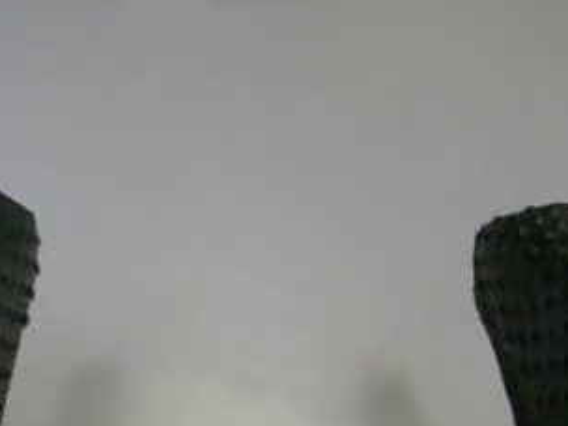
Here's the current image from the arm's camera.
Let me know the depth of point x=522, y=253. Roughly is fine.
Point x=522, y=253 sits about 96 millimeters away.
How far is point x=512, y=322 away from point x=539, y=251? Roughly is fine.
Somewhere around 11 millimeters.
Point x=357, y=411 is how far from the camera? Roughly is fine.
186 millimeters, roughly.
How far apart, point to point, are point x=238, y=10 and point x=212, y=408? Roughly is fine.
Approximately 254 millimeters.
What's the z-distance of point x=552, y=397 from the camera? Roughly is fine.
Close to 88 millimeters.
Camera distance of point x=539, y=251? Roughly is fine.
Somewhere near 92 millimeters.
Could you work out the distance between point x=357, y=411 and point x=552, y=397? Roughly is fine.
103 millimeters or so.
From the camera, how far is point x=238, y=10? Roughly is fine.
Roughly 383 millimeters.
